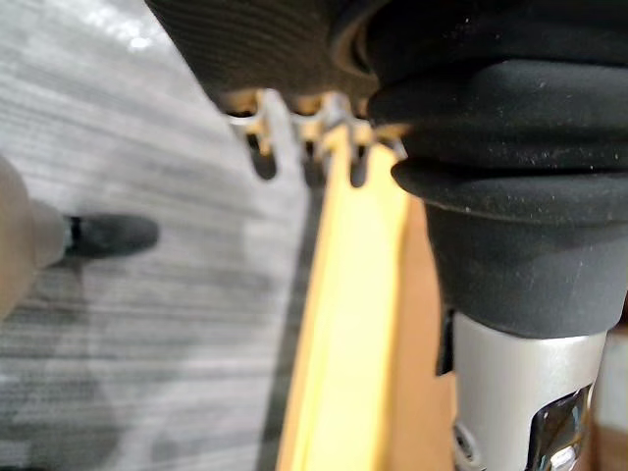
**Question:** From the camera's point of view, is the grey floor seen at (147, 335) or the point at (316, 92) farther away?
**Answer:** grey floor seen at (147, 335)

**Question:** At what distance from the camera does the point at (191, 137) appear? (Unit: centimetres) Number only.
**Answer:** 51.2

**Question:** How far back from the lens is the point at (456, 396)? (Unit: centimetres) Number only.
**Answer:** 8.5

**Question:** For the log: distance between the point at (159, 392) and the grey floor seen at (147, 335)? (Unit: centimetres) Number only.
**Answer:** 9.3

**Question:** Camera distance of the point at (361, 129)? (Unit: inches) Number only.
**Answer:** 5.3

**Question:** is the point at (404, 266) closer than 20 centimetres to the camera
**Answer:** no

